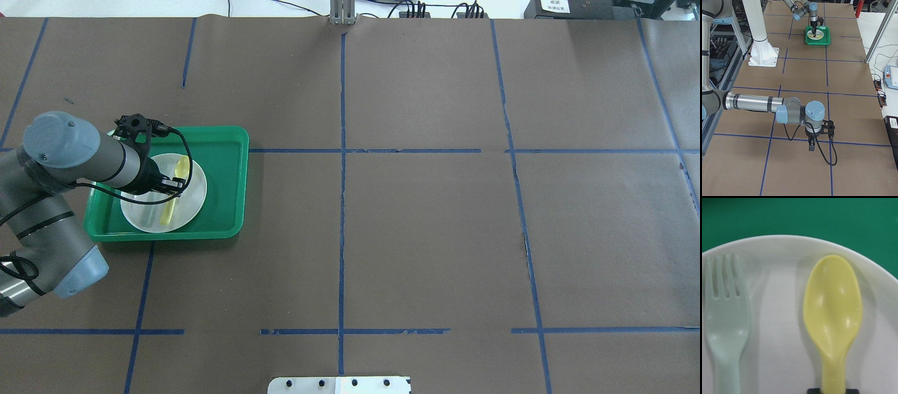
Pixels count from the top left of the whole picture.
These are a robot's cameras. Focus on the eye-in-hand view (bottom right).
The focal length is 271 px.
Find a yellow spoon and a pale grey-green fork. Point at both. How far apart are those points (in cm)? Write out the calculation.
Yellow spoon: at (832, 310), depth: about 15.3 cm
Pale grey-green fork: at (726, 316), depth: about 15.4 cm
Difference across the image: about 6.0 cm
Depth difference = 15.4 - 15.3 = 0.1 cm
Total distance = sqrt(difference across the image^2 + depth difference^2) = sqrt(6.0^2 + 0.1^2) = 6.0 cm
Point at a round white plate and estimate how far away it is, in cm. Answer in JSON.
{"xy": [779, 368], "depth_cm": 15.7}
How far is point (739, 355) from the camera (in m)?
0.151
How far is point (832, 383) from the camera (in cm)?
14.6
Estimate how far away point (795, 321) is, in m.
0.162
